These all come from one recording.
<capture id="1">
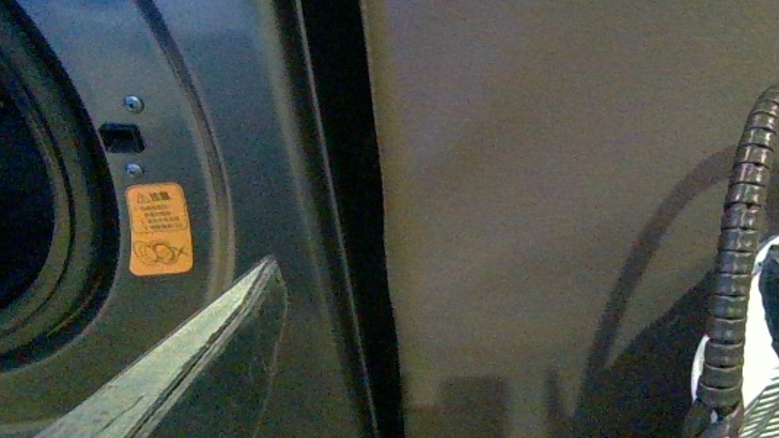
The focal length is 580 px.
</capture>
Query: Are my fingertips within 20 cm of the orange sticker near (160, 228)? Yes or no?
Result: no
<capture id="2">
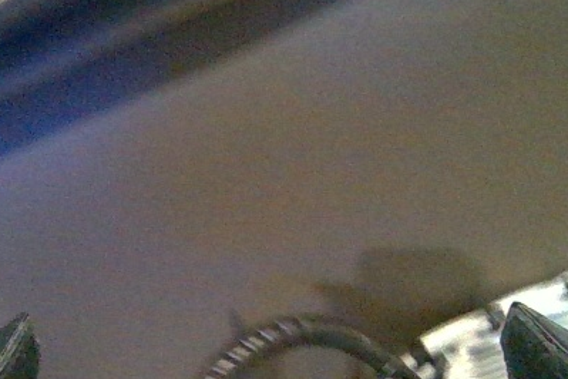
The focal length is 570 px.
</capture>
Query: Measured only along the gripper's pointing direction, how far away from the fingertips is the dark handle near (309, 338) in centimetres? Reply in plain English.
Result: Roughly 7.8 cm ahead of the tips.
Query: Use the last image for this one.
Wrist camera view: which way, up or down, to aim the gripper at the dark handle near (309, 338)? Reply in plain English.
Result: Down.
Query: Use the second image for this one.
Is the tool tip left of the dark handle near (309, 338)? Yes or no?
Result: yes
